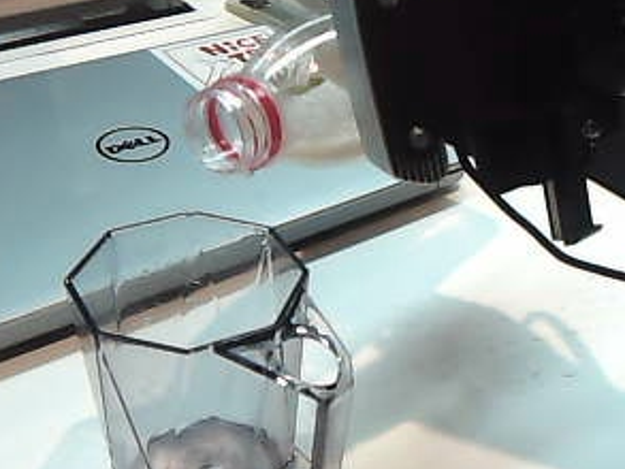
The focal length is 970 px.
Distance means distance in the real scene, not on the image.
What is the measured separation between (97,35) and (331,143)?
1.382 ft

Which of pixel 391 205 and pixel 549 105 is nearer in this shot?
pixel 549 105

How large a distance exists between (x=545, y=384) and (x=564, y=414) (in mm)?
21

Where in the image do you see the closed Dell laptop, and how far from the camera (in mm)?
(1, 203), 527 mm

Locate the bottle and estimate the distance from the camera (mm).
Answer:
(265, 116), 349 mm

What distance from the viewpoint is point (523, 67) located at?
1.109 ft

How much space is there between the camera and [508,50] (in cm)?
33.4

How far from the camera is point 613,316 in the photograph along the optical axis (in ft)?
1.600

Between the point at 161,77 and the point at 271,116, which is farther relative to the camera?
the point at 161,77

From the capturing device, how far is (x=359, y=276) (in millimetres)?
514

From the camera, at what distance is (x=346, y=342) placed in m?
0.470

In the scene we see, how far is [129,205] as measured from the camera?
0.527 m

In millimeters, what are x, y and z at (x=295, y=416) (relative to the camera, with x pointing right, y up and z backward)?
(-7, -68, -363)

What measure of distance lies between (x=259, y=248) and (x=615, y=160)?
1.069 feet

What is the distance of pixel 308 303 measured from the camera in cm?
34.2

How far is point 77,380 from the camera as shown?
1.475 ft

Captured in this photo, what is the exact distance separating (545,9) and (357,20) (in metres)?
0.066

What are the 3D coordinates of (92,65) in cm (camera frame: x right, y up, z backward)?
(-13.9, 10.8, -65.9)

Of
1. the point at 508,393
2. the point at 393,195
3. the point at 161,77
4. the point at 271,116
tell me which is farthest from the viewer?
the point at 161,77
